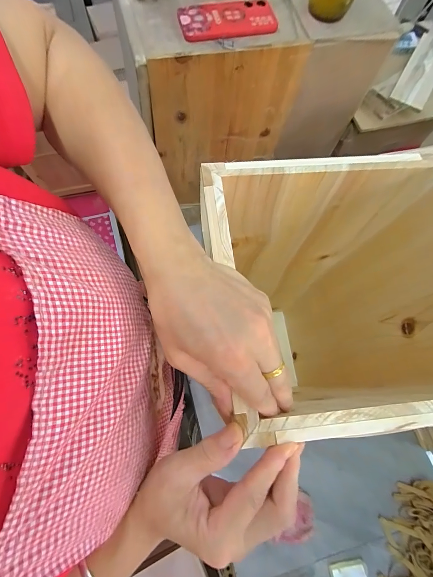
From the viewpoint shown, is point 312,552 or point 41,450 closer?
point 41,450

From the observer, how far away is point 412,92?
2.287 ft

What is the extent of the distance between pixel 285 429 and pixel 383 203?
0.290 m

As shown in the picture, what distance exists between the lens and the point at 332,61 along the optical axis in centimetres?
57.3

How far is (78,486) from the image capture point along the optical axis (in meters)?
0.166

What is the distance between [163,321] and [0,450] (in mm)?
114

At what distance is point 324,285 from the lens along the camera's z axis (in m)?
0.524

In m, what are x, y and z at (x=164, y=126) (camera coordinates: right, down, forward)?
(-0.109, -0.327, 0.602)

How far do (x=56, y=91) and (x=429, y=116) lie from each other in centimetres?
85.6

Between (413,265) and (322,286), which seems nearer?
(413,265)

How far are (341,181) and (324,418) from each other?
0.239 m

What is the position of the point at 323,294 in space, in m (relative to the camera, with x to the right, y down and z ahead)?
(0.194, 0.014, 0.533)

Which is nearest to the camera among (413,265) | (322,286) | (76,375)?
(76,375)

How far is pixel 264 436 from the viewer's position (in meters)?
0.204

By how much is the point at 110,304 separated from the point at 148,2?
626 millimetres

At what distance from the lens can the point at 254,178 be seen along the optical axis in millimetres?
298

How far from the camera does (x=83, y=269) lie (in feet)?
0.628

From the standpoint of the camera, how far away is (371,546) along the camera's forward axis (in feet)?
1.803

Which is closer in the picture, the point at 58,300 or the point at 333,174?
the point at 58,300

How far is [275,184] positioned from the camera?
12.09 inches

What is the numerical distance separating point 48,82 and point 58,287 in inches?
6.56

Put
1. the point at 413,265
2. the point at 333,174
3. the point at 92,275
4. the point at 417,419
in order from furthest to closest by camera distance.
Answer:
the point at 413,265 → the point at 333,174 → the point at 417,419 → the point at 92,275

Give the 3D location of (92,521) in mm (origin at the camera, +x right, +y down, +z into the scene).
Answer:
(-84, 157, 176)
